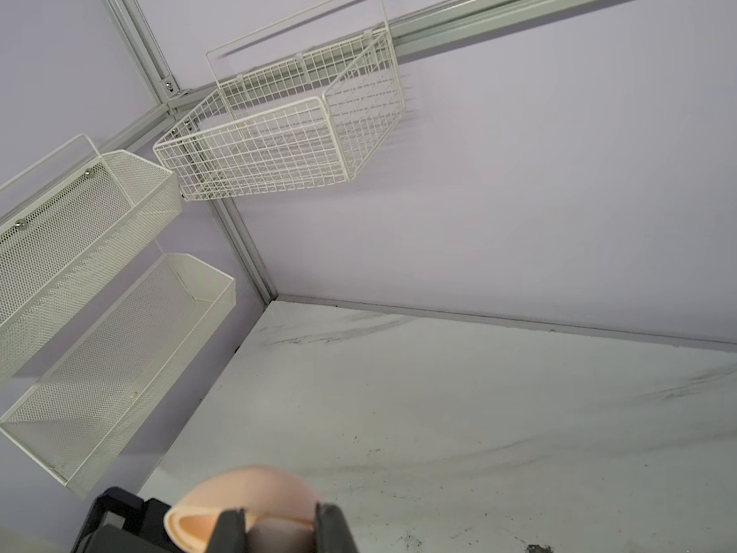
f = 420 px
(1) How far are the lid at <247, 490> and the spot at pixel <41, 483> from each other?
A: 0.220 metres
B: 0.611 metres
C: 0.367 metres
Solution: B
(2) What's nearer the camera in this picture, the spot at pixel <459, 193> or the lid at <247, 490>?
A: the lid at <247, 490>
B: the spot at pixel <459, 193>
Solution: A
(3) Between the spot at pixel <52, 15> and the spot at pixel <329, 320>, which is nearer the lens?
A: the spot at pixel <52, 15>
B: the spot at pixel <329, 320>
Solution: A
(4) Is the spot at pixel <295, 342> further away from the camera than the spot at pixel <670, 443>?
A: No
B: Yes
Solution: B
